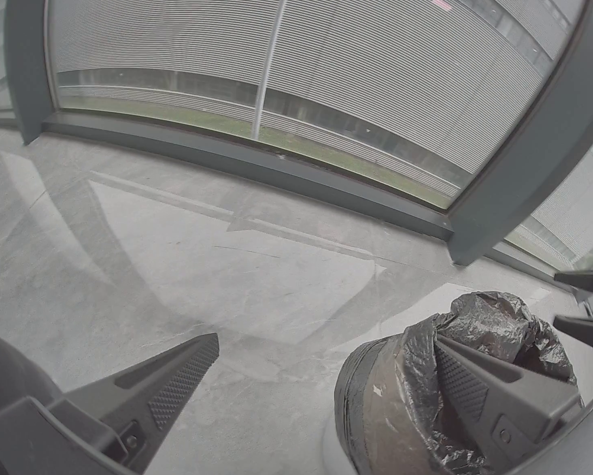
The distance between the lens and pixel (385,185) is 51.6 cm.
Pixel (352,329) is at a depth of 32.6 cm.
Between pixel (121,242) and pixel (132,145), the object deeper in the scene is pixel (132,145).
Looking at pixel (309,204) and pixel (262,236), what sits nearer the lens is pixel (262,236).
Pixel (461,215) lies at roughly 42.3 cm from the camera.
